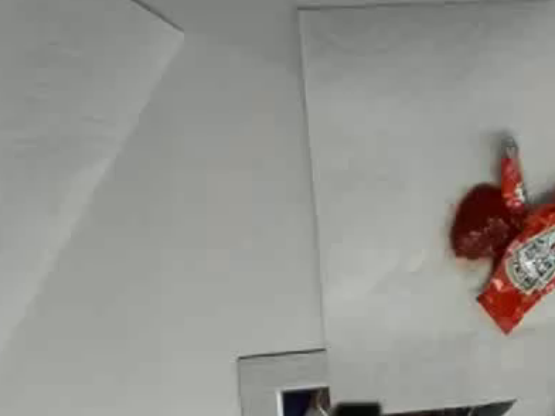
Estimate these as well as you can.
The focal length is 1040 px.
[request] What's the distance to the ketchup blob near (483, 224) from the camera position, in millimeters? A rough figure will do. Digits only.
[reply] 457
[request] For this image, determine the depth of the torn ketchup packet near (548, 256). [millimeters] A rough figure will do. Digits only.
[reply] 455
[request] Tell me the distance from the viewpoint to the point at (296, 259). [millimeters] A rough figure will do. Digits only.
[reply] 460
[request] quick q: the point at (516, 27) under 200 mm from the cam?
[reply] no
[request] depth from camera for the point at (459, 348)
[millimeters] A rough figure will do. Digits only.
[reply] 469
